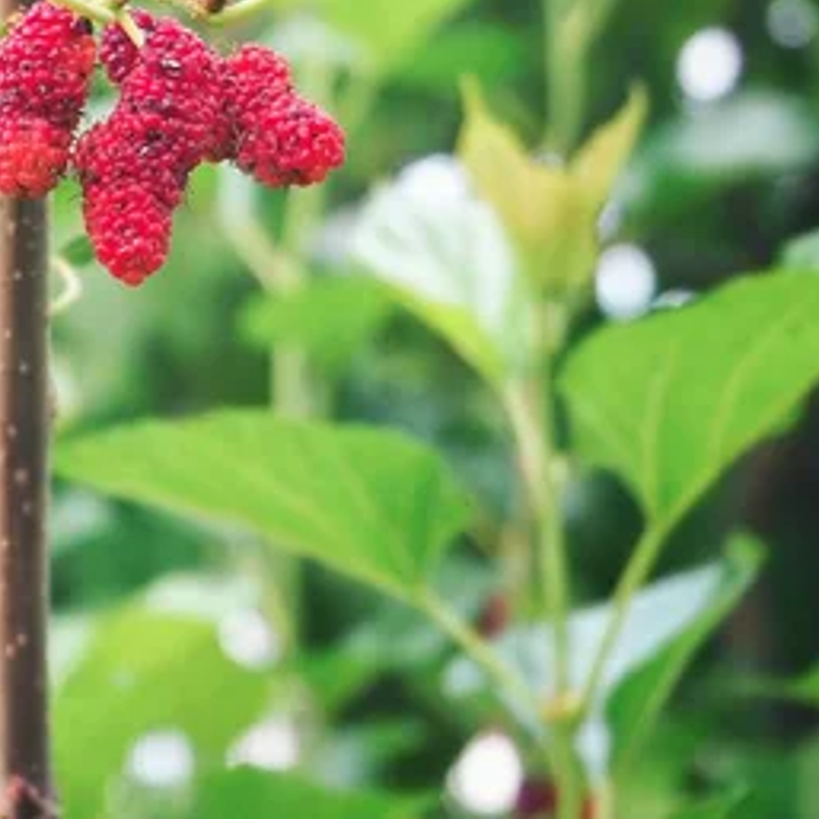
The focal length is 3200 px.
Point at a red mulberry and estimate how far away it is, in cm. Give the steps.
Position in the image: (151, 144)
Opposite edges: (116, 278), (183, 27)
Span in pixels = √((183 − 116)² + (278 − 27)²) = 260 px
Physical span ≈ 2.4 cm
Depth = focal length × physical span / span in pixels = 3200 × 2.4 / 260 = 29.5 cm
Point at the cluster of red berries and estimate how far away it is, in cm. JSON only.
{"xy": [116, 151], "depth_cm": 29.7}
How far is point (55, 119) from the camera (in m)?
0.30
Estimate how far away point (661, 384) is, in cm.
42.2
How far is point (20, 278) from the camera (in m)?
0.32
